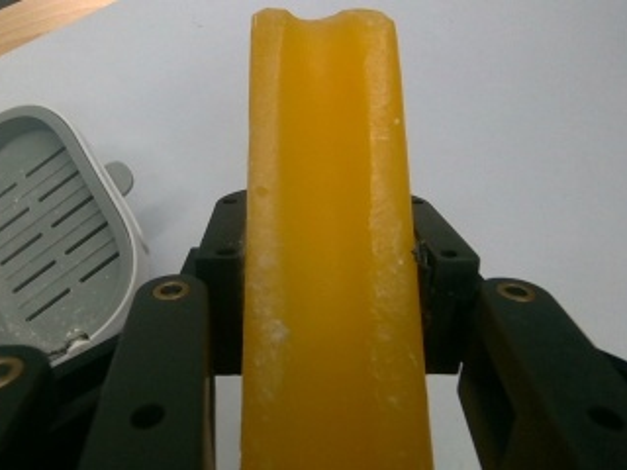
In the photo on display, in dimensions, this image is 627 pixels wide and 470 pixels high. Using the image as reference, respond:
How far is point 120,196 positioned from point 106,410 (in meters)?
0.16

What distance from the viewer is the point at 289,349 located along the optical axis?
0.07 m

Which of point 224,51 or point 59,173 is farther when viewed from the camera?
point 224,51

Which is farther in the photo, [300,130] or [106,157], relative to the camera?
[106,157]

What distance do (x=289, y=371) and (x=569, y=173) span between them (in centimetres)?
27.7

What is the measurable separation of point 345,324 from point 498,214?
22.2 cm

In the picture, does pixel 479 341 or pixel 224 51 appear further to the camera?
pixel 224 51

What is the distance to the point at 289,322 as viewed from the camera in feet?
0.24

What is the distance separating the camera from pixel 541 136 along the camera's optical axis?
29.0 centimetres

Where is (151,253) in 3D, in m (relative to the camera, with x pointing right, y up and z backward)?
(-0.091, -0.011, -0.236)

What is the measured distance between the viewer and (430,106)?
0.29 meters

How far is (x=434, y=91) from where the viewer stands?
0.969 ft

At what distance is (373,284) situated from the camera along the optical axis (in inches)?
3.09

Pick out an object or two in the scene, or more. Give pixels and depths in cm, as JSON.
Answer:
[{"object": "bar", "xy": [328, 243], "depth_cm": 8.0}, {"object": "grey slotted dish", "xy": [24, 230], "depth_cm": 20.1}]

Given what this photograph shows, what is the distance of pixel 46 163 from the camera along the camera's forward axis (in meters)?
0.21

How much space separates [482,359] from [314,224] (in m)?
0.04

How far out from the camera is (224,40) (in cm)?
29.4

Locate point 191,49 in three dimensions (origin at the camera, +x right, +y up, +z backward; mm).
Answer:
(-85, 128, -288)
